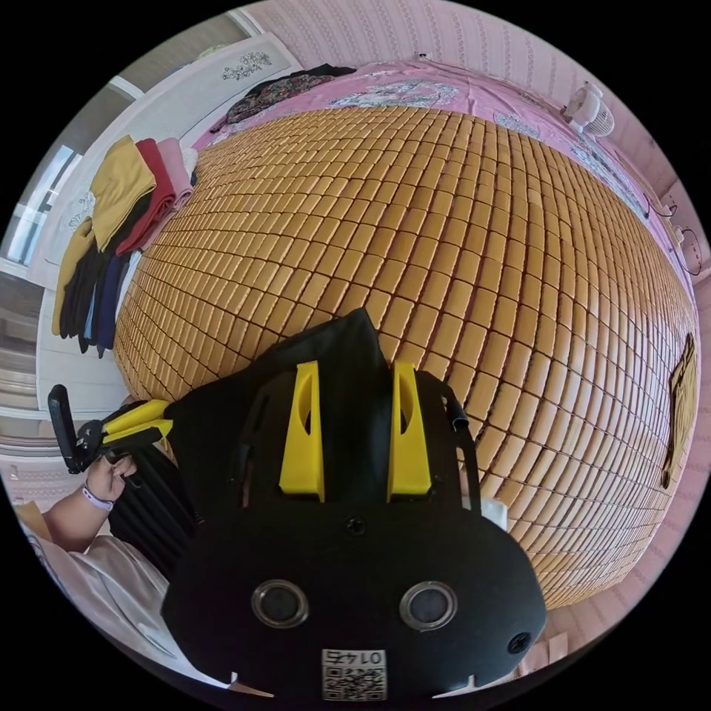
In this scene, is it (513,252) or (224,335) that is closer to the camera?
(513,252)

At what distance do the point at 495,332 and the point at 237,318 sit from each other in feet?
0.945

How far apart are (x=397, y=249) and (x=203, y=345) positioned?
0.915 ft

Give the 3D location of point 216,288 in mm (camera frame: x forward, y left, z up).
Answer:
(246, 203, 107)

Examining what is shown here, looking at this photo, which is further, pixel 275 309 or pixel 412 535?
pixel 275 309

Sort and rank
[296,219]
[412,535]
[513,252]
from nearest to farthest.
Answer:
[412,535] → [513,252] → [296,219]

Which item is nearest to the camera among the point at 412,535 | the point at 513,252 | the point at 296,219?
the point at 412,535

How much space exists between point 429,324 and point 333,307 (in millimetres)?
98

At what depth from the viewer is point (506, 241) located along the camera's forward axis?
173 millimetres

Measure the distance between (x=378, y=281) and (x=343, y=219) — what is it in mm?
103

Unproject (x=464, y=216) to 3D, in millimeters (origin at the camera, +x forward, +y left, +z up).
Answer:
(186, -124, 170)

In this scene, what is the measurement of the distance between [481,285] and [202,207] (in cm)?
55.1

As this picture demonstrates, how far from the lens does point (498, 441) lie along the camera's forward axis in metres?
0.155

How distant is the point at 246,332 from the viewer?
0.225 metres

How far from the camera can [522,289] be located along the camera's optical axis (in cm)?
16.4

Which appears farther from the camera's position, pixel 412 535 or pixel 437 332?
pixel 437 332

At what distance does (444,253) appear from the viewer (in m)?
0.189

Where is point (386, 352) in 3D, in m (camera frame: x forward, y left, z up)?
(0.190, -0.027, 0.010)

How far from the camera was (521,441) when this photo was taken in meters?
0.149

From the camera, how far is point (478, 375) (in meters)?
0.168

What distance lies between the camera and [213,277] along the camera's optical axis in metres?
0.251

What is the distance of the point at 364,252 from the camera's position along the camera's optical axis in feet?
0.695

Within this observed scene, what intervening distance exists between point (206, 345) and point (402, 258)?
0.895ft
